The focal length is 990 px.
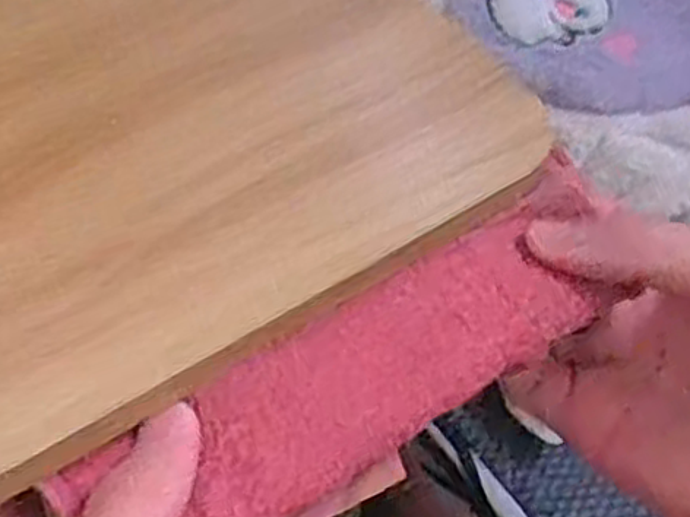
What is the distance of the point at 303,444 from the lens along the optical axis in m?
0.274

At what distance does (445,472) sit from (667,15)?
0.316 metres

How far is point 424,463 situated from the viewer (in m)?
0.656

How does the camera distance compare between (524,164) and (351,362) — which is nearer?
(351,362)

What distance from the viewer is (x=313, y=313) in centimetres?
28.4

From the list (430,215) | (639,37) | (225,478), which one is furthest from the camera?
(639,37)

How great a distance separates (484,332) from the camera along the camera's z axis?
29.0 centimetres

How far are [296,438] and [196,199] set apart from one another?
83 millimetres

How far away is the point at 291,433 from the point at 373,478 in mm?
31

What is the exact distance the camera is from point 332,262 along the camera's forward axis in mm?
290

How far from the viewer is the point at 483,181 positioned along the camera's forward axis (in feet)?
1.008

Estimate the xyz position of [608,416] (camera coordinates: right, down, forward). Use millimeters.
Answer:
(88, 53, 329)

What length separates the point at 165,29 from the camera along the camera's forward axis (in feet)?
1.139

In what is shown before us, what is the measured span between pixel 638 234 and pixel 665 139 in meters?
0.284

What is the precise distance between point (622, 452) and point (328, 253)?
0.121 meters

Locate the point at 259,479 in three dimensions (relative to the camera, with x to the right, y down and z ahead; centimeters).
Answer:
(-2.3, 6.1, 27.1)

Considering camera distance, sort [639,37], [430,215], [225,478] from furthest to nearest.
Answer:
[639,37] > [430,215] > [225,478]

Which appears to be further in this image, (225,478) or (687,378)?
(687,378)

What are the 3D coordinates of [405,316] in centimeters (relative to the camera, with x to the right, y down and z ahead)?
(1.8, 1.7, 28.7)

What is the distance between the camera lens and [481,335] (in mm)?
290

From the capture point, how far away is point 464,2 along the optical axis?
594mm

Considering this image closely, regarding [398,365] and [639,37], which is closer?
[398,365]
